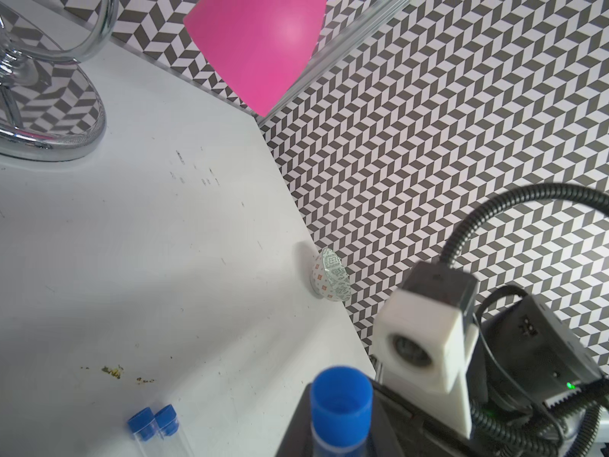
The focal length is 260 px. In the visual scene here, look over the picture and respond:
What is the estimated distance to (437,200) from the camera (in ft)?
1.948

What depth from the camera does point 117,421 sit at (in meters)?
0.202

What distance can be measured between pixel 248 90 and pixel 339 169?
1.570 feet

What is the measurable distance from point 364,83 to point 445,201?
333mm

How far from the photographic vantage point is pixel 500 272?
55.7 cm

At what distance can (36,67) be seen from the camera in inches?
10.16

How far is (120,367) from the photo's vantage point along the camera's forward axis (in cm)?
22.0

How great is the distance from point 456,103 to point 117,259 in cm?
66.2

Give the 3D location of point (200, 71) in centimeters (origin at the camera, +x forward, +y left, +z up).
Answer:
(52.6, 19.8, 28.0)

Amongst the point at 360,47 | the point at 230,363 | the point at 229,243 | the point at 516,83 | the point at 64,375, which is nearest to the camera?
the point at 64,375

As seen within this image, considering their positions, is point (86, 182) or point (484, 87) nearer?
point (86, 182)

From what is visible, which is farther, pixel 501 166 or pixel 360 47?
pixel 360 47

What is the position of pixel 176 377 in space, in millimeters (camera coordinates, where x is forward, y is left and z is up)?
(250, 123, -136)

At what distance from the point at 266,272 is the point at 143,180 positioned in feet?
0.703

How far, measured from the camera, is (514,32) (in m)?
0.501

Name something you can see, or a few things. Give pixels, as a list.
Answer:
- blue-capped test tube [341,403]

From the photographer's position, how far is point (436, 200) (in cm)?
59.5

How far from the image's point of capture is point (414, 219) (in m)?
0.619
